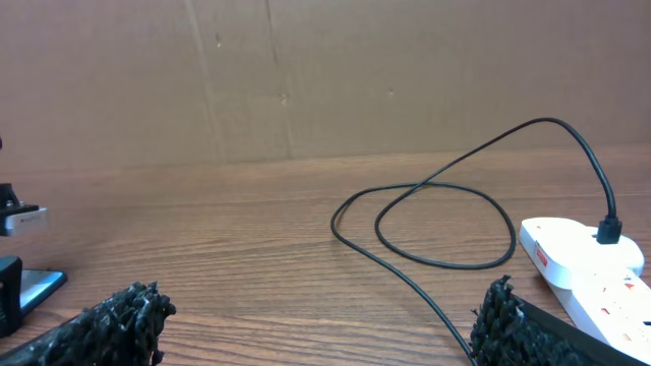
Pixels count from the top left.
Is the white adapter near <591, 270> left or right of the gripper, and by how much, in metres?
0.217 m right
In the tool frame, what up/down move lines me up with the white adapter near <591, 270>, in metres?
0.104 m down
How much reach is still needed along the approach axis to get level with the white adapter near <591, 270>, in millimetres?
140 mm
